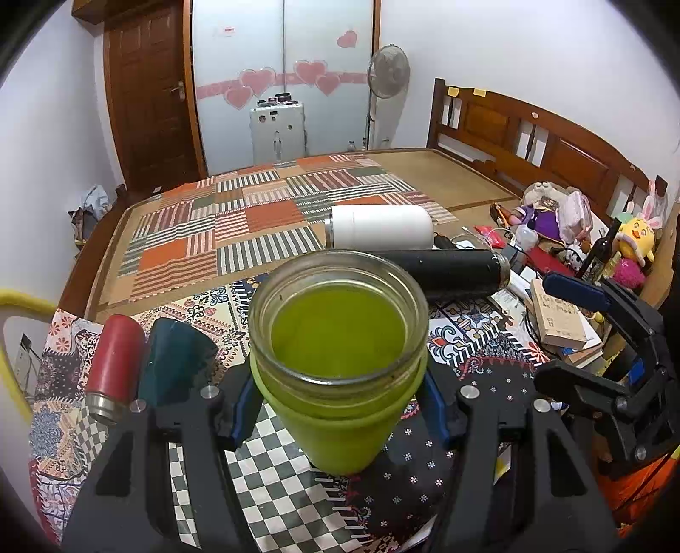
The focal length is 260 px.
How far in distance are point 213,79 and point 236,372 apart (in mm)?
2130

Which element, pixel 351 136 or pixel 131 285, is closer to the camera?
pixel 131 285

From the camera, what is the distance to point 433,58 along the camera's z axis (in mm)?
1227

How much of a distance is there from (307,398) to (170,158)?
9.189 ft

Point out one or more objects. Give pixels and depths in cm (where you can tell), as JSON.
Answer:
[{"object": "dark teal cup", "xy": [174, 362], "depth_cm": 18.0}, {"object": "green cup", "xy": [340, 362], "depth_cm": 11.5}, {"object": "red flask", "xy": [113, 368]}, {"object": "patterned cloth", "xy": [276, 481], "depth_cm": 16.1}]

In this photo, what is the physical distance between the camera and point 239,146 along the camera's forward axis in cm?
178.9

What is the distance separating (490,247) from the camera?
732 millimetres

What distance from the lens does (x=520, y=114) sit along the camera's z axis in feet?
2.953

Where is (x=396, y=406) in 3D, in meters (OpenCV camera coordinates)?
(0.017, 0.040, 0.072)

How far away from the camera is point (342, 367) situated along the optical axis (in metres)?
0.118

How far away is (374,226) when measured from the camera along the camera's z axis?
1.011 ft

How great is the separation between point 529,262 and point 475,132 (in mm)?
1056

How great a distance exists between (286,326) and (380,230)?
237 mm

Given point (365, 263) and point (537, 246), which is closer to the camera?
point (365, 263)

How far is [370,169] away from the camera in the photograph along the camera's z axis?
1.188 m

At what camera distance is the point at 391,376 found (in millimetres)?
64

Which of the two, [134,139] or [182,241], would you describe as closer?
[182,241]

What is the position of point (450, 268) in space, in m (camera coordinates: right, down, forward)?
(0.124, -0.006, 0.278)
